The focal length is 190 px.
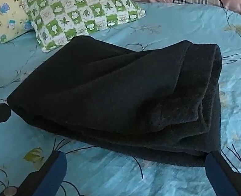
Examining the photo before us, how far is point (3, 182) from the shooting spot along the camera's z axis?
175mm

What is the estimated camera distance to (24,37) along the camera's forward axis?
0.588 meters

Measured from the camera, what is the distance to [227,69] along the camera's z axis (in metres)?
0.295

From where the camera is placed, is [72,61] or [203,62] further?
[72,61]

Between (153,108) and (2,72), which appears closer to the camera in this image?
(153,108)

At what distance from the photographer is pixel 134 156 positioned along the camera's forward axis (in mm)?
190

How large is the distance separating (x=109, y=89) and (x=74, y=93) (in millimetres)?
41

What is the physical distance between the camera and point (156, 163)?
182 mm

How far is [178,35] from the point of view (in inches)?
16.81

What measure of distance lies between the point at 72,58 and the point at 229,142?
0.230 meters

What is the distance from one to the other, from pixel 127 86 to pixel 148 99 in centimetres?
2.4

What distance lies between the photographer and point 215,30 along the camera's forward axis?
415 mm

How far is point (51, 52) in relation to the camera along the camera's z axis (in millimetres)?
466

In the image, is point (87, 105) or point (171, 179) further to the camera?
point (87, 105)

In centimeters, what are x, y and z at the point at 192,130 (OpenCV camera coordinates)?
(6.0, 2.7, 14.8)

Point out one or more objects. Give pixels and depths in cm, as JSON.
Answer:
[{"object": "pants", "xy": [125, 97], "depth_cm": 18.1}]

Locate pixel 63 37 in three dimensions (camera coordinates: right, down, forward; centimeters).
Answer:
(-16.3, -17.0, 50.5)

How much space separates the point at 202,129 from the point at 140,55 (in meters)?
0.107
